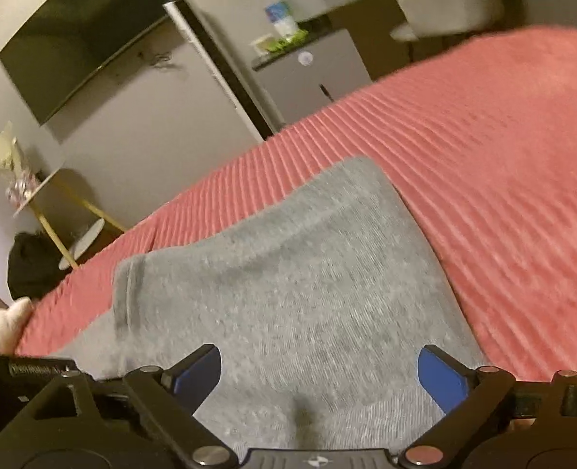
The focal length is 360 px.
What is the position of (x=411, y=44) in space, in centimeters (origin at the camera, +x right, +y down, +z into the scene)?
(48.9, -80.2, 128.9)

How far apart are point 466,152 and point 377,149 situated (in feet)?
0.352

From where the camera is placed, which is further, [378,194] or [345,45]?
[345,45]

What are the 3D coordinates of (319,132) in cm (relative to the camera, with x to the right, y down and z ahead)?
(4.2, -14.5, 49.8)

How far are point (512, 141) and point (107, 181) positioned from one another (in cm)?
201.4

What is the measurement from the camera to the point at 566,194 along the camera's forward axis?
0.203 m

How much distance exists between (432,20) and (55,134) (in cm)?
191.6

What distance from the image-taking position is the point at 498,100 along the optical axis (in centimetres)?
33.3

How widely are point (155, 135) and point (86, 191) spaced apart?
0.538 meters

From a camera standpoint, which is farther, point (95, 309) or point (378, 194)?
point (95, 309)

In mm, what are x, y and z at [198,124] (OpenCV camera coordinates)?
(-472, -575, 1779)

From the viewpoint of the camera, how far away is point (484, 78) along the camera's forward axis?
38.4 centimetres

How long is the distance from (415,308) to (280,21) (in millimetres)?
1614

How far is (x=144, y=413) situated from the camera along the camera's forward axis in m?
0.070

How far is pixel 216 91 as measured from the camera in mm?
1709

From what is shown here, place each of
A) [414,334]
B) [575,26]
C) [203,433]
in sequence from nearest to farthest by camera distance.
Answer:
[203,433]
[414,334]
[575,26]

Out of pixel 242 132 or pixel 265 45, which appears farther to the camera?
pixel 242 132

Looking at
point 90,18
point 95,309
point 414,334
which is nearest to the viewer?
point 414,334

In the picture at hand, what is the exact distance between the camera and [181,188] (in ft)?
6.356

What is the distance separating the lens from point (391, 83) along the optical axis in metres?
0.516

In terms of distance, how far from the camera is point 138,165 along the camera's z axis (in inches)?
72.62

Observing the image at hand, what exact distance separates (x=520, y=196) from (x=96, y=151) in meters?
2.024

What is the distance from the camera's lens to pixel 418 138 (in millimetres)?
356
